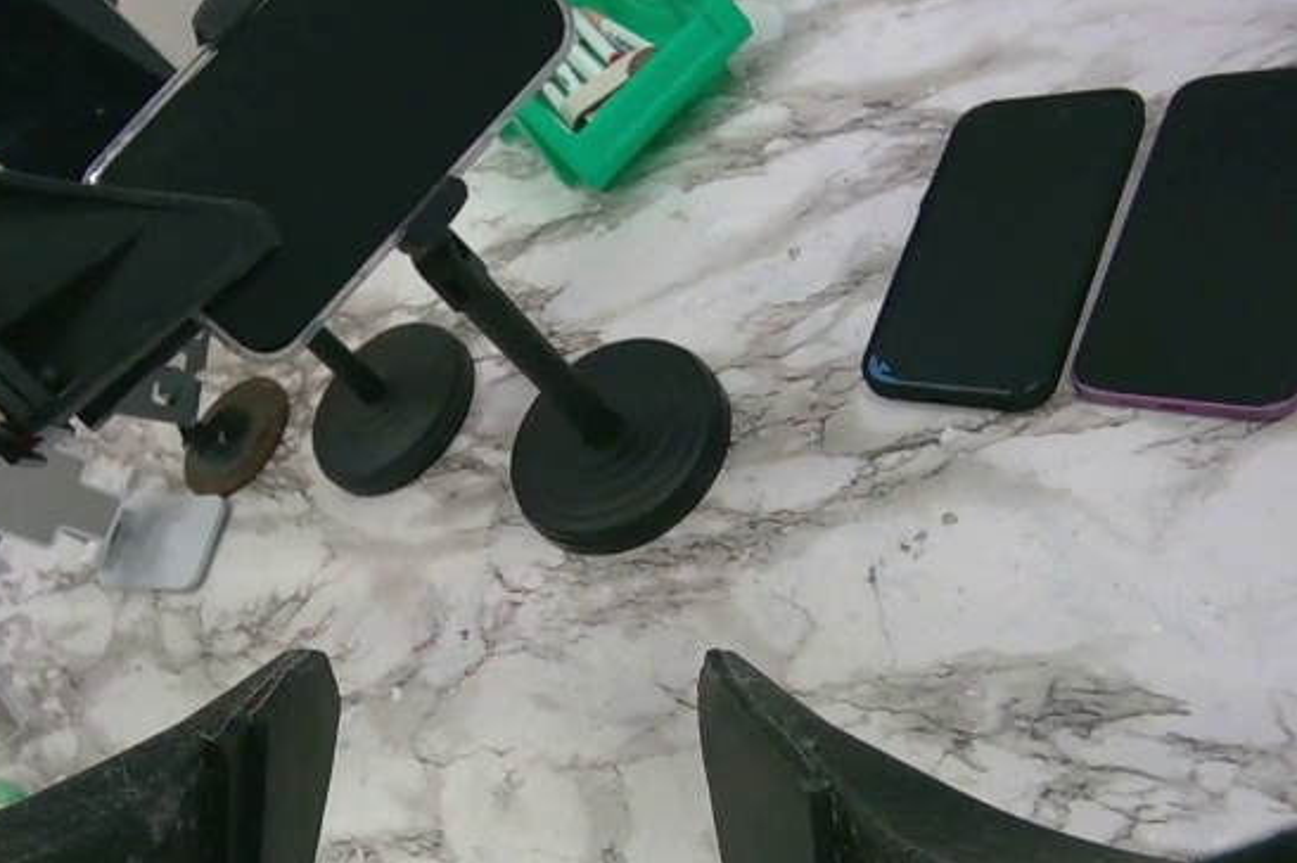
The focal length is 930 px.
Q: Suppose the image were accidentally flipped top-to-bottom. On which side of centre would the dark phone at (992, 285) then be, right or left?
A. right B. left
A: A. right
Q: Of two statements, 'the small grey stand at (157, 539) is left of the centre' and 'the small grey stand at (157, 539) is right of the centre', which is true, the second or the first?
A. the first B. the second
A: A. the first
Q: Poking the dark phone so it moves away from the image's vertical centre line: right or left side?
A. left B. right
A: A. left
